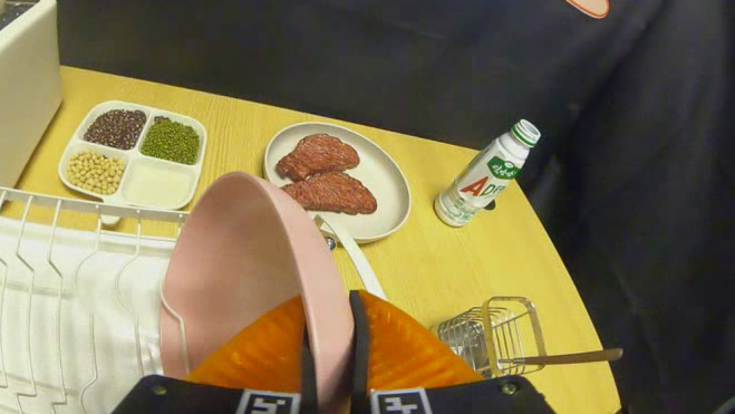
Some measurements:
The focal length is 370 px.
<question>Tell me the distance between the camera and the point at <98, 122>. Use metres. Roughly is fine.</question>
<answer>0.34 m</answer>
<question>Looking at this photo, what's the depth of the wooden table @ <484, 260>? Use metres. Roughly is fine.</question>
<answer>0.51 m</answer>
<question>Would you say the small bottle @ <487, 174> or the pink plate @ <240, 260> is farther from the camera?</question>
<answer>the small bottle</answer>
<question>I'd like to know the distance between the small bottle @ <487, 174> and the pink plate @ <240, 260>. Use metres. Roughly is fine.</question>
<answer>0.34 m</answer>
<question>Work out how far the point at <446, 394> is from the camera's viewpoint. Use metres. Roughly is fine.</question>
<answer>0.07 m</answer>
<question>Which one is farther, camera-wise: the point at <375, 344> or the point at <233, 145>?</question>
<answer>the point at <233, 145></answer>
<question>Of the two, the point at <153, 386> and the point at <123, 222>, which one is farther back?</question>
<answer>the point at <123, 222></answer>
